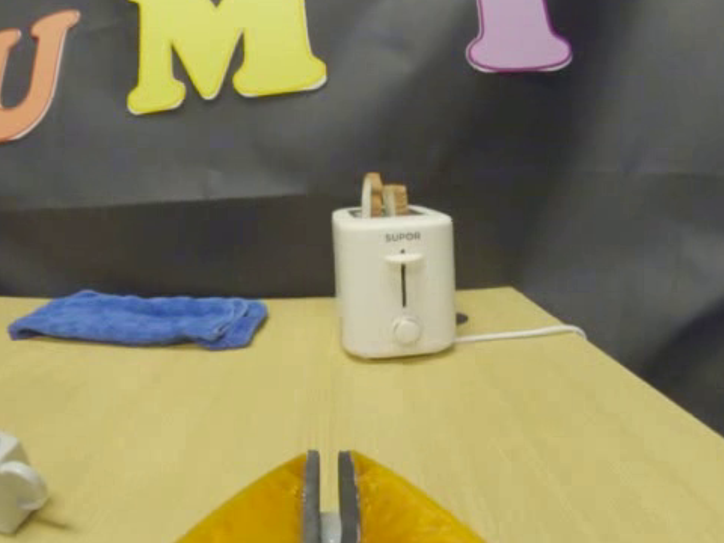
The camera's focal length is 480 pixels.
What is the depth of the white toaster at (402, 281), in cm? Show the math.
True span ~ 12.8 cm
Endpoints: (335, 285), (454, 278)
Span in pixels = sqrt((454 - 335)**2 + (285 - 278)**2) = 119 px
Distance = focal length * true span / span in pixels = 480 * 12.8 / 119 = 51.6 cm
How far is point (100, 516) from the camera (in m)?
0.23
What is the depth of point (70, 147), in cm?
80.1
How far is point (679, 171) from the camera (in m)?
0.58
